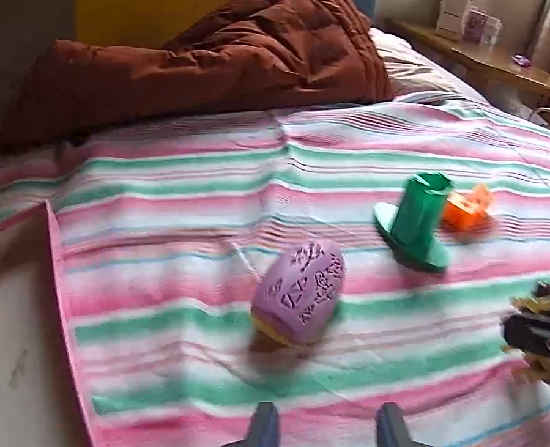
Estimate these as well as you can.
Next, the distance between the green holder seen at [418, 228] and the pink tray seen at [63, 314]. [mm]
Around 227 millimetres
Guess how far the pink tray seen at [63, 314] is from the lens. [mm]
Around 165 millimetres
How much extra distance from the camera does the surface at [49, 109] have compared with the green holder seen at [418, 228]? [mm]
Around 85 millimetres
What's the z-distance of the surface at [525, 150] from the camera? [mm]
Around 451 millimetres
Can you tell how far the surface at [475, 227] is from the camera? [mm]
Around 298 millimetres
